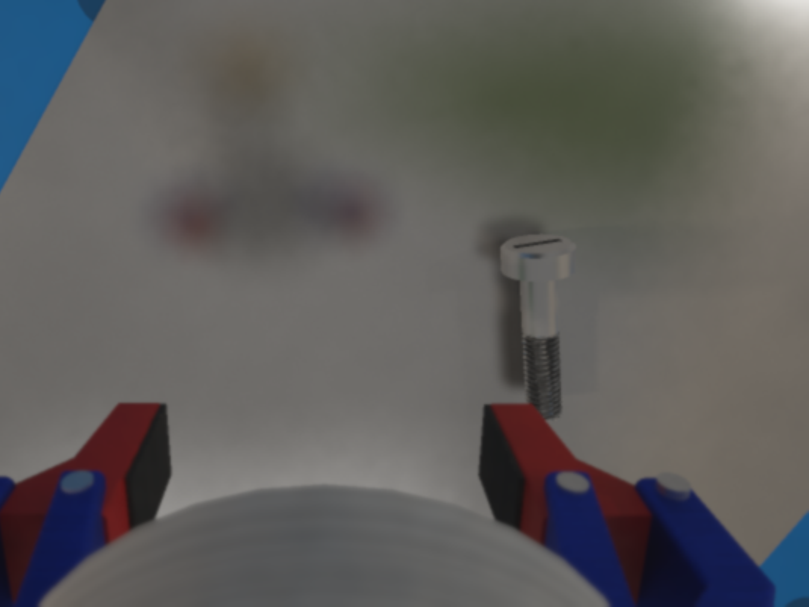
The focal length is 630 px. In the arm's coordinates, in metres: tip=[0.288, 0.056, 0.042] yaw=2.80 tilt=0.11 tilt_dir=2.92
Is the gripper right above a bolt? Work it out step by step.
Bolt: at (540, 312)
Going straight down, the gripper lands at: (295, 291)
Offset right in the picture: about 0.077 m
Offset up in the picture: about -0.004 m
Picture right, in the arm's axes = (cos(yaw), sin(yaw)) = (cos(2.80), sin(2.80)) = (-0.942, 0.335)
Picture up, in the arm's axes = (-sin(yaw), cos(yaw)) = (-0.335, -0.942)
Move = offset right * picture right + offset up * picture up = 0.077 * (-0.942, 0.335) + (-0.004) * (-0.335, -0.942) = (-0.071, 0.030) m
Target = tip + move = (0.288, 0.056) + (-0.071, 0.030) = (0.217, 0.086) m
Length of the move = sqrt((-0.071)^2 + 0.030^2) = 0.077 m
Lined up (within 0.02 m)? 0.077 >= 0.02, so no
